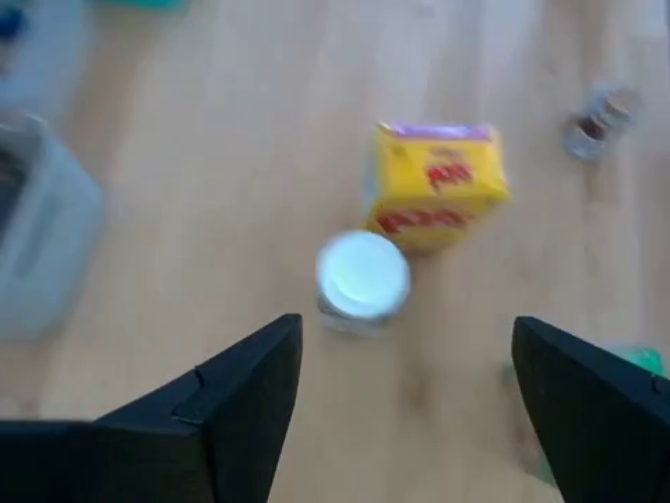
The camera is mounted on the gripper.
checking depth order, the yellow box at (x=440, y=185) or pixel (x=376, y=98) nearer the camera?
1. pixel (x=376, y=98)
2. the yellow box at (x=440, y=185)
2.
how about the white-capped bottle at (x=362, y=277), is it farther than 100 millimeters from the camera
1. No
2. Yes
2.
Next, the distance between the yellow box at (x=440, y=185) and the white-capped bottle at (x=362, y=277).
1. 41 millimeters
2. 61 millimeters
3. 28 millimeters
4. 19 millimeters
2.
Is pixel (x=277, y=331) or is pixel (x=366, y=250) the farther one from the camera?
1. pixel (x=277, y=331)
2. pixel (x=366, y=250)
2.
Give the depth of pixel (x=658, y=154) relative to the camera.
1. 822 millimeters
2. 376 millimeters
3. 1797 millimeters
2.
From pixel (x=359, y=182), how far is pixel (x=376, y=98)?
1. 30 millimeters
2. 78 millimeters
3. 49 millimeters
2.
